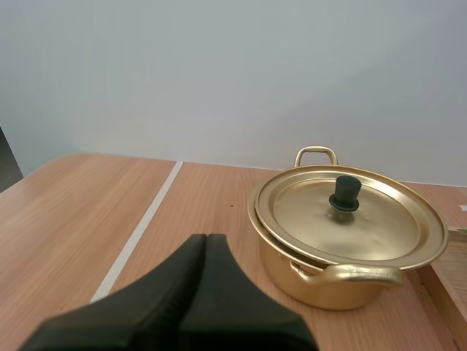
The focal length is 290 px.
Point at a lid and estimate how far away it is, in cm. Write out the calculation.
Position in the image: (359, 219)
Edges: (270, 180), (434, 259)
Size in pixels = sqrt((434 - 270)^2 + (259 - 180)^2) = 182 px
Physical size: about 16.7 cm
Depth = focal length * physical size / size in pixels = 290 * 16.7 / 182 = 26.6 cm
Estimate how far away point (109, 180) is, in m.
0.438
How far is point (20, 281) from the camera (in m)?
0.270
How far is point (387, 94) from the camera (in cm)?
41.0
